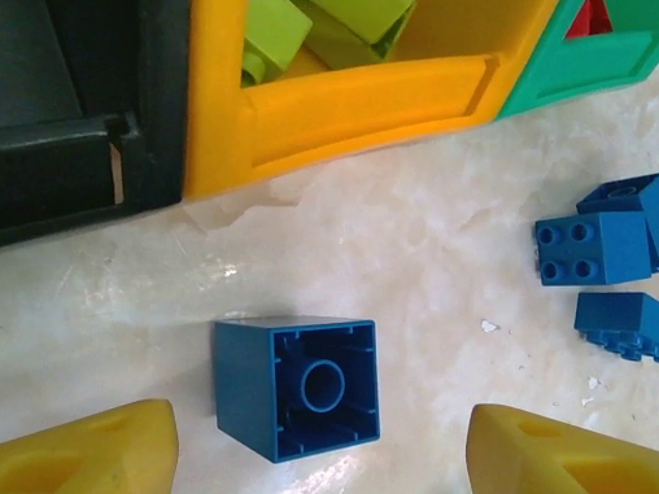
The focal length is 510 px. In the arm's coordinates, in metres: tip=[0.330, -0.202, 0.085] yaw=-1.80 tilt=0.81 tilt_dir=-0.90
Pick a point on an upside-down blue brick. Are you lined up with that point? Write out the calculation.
Upside-down blue brick: pixel (297, 387)
Where the gripper would land, going straight down: (240, 401)
Offset right in the image ≈ 0.013 m
Offset up in the image ≈ 0.003 m
Image right, in the arm's axes = (cos(yaw), sin(yaw)) = (cos(-1.80), sin(-1.80)) = (-0.227, -0.974)
Image up, in the arm's axes = (-sin(yaw), cos(yaw)) = (0.974, -0.227)
Move = offset right × image right + offset up × image up = 0.013 × (-0.227, -0.974) + 0.003 × (0.974, -0.227) = (0.000, -0.013) m
New position = tip + move = (0.330, -0.202) + (0.000, -0.013) = (0.330, -0.215) m
Distance to move = √(0.000² + (-0.013)²) = 0.013 m
Lined up (within 0.02 m)? 0.013 < 0.02, so yes
